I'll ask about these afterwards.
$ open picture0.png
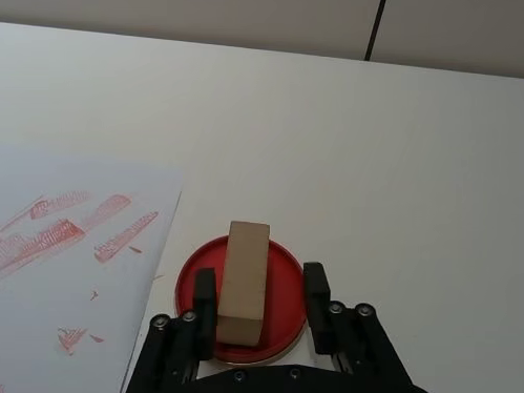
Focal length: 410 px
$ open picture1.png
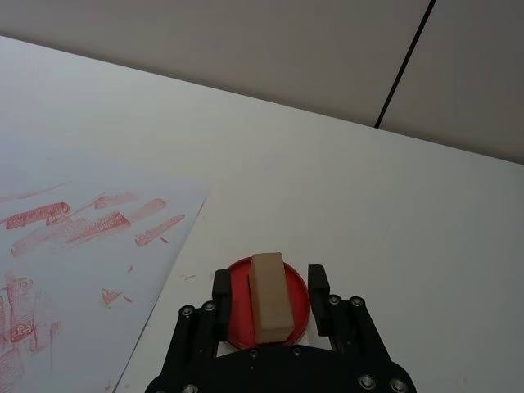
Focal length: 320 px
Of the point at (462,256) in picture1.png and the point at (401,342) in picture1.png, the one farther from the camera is the point at (462,256) in picture1.png.
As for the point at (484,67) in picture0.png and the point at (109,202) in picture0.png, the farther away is the point at (484,67) in picture0.png.
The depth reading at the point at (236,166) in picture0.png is 28.8cm.
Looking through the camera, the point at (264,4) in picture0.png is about 37.3cm away.
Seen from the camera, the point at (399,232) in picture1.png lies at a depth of 29.1cm.
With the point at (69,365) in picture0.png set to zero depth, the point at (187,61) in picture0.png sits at 15.3cm.
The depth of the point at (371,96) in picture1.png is 38.3cm.
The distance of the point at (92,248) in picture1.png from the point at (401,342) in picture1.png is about 24.0cm.
